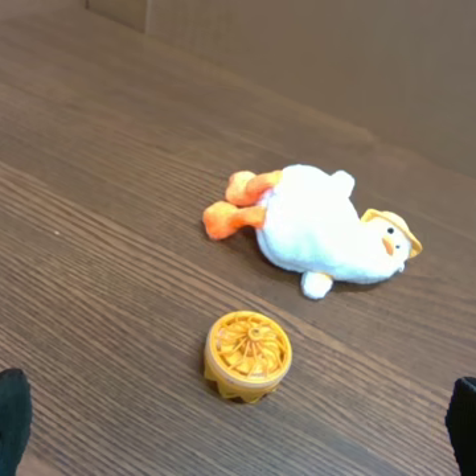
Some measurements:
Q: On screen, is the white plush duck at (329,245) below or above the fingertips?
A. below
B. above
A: B. above
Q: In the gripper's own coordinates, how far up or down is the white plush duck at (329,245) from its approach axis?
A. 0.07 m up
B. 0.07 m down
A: B. 0.07 m down
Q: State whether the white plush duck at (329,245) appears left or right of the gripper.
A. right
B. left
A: A. right
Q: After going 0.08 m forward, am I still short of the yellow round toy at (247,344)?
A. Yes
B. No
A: A. Yes
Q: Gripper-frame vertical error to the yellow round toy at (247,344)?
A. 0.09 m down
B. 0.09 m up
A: A. 0.09 m down
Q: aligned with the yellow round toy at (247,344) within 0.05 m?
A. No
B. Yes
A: A. No
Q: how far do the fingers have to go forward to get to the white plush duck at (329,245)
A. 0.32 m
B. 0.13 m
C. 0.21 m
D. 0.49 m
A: C. 0.21 m
